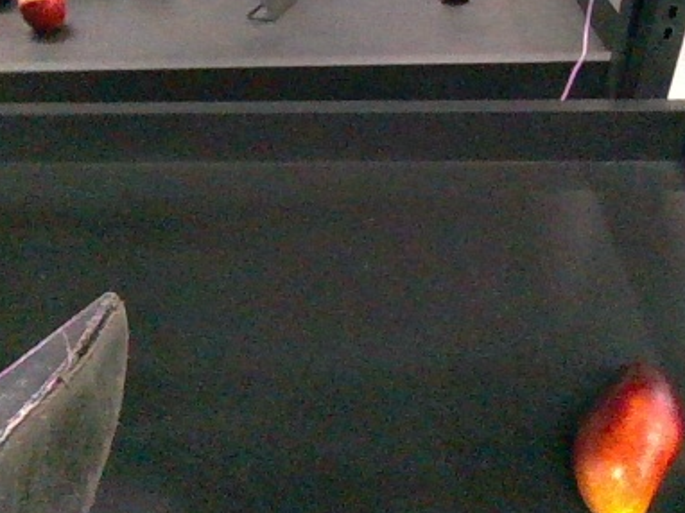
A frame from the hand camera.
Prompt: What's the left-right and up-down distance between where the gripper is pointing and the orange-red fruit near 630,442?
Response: right 0.170m, down 0.325m

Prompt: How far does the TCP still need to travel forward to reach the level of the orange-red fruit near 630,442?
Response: roughly 0.240m

